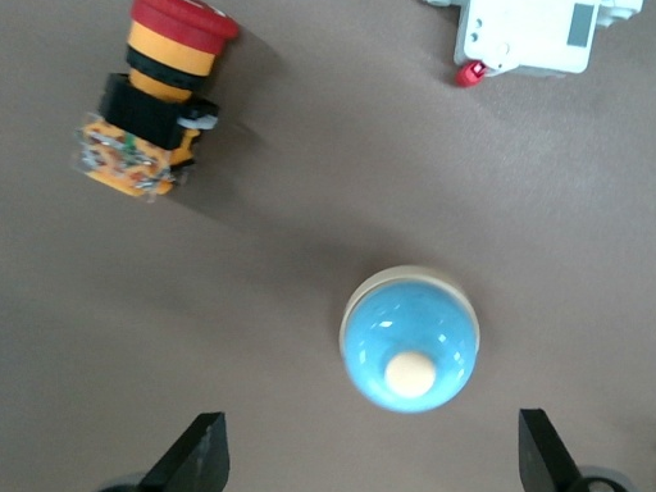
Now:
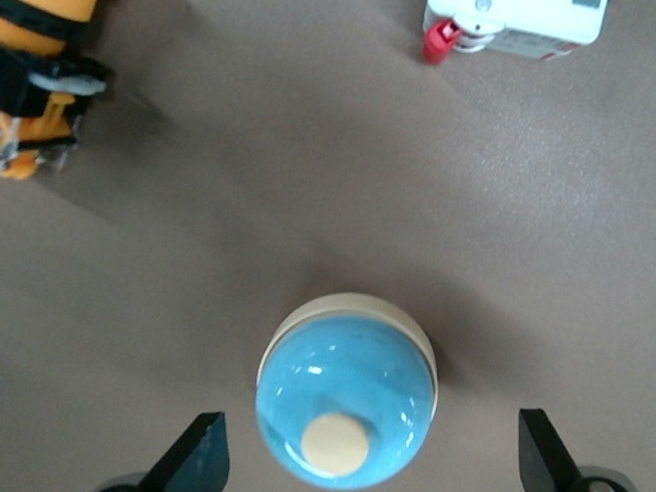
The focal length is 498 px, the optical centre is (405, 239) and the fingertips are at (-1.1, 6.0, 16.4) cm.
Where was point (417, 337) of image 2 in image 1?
[461, 295]
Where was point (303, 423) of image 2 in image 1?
[383, 361]
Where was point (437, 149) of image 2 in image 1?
[469, 150]
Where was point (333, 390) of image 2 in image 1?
[403, 336]
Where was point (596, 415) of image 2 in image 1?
[602, 350]
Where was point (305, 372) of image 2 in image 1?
[380, 325]
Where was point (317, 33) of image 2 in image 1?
[373, 69]
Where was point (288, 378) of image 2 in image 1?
[368, 331]
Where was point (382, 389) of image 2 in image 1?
[439, 333]
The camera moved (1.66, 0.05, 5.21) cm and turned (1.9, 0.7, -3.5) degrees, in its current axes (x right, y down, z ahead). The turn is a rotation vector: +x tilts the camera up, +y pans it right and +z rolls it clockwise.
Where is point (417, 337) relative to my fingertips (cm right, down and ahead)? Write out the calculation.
Same point in image 1: (461, 295)
Lens distortion: small
Without the rotation = (461, 295) rotated by (-1.9, -0.7, 3.5) degrees = (451, 315)
Shift in x = 451 - 417 = 34 px
Pixels from centre = 451 - 405 = 46 px
Depth = (focal length * move right - pixels from centre * move ahead) / shift = (498 * 1.66 - 46 * 5.21) / 34 = (826.68 - 239.66) / 34 = 587.02 / 34 = 17.3 cm
Right of the camera = (x - centre x) * depth / focal length = (417 - 405) * 17.3 / 498 = 0.4 cm
Down from the camera = (y - centre y) * depth / focal length = (337 - 239) * 17.3 / 498 = 3.4 cm
Offset = (right, down, depth) - fingertips = (0.4, 3.4, 17.3) - (-1.1, 6.0, 16.4) = (1.5, -2.6, 0.9) cm
Would the fingertips close on that exact spot? no
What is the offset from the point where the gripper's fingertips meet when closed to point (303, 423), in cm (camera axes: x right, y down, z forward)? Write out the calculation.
Same point in image 1: (383, 361)
Lens distortion: small
Without the rotation = (383, 361) rotated by (-1.9, -0.7, 3.5) degrees = (369, 377)
Shift in x = 369 - 303 = 66 px
Pixels from centre = 369 - 405 = -36 px
Depth = (focal length * move right - pixels from centre * move ahead) / shift = (498 * 1.66 - (-36) * 5.21) / 66 = (826.68 - (-187.56)) / 66 = 1014.24 / 66 = 15.4 cm
Right of the camera = (x - centre x) * depth / focal length = (303 - 405) * 15.4 / 498 = -3.2 cm
Down from the camera = (y - centre y) * depth / focal length = (423 - 239) * 15.4 / 498 = 5.7 cm
Offset = (right, down, depth) - fingertips = (-3.2, 5.7, 15.4) - (-1.1, 6.0, 16.4) = (-2.1, -0.3, -1.0) cm
Would the fingertips close on that exact spot? maybe
